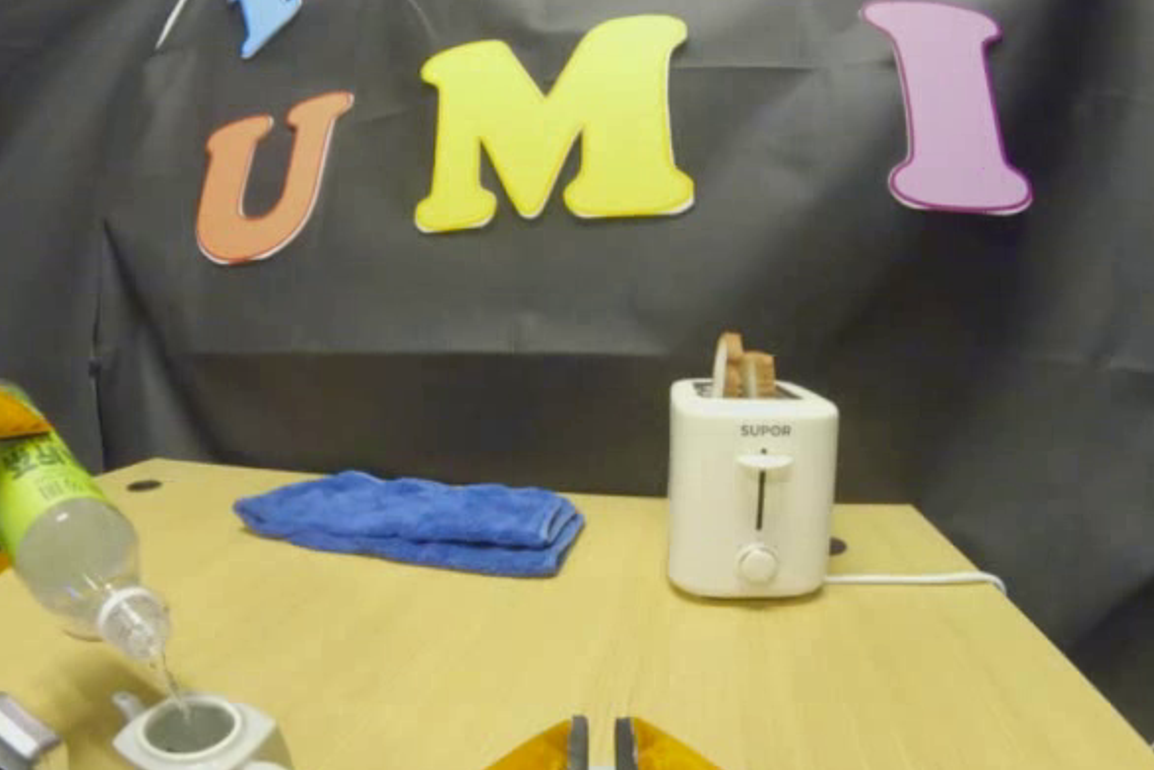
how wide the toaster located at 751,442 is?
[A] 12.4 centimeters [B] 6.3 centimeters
A
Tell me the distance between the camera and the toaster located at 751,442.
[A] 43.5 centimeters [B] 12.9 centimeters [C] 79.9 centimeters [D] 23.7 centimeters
A
